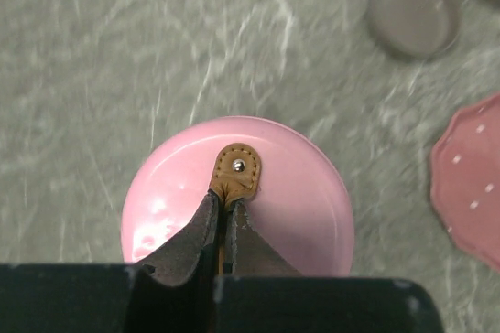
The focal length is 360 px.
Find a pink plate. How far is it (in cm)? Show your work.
Position in the image: (484, 156)
Endpoints: (483, 101), (483, 261)
Span in pixels = 261 − 101 = 160 px
Physical span ≈ 17.0 cm
Distance from the camera = focal length × physical span / span in pixels = 360 × 17.0 / 160 = 38.2 cm
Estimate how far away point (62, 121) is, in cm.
43.6
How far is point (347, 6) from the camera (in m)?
0.433
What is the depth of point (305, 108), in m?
0.419
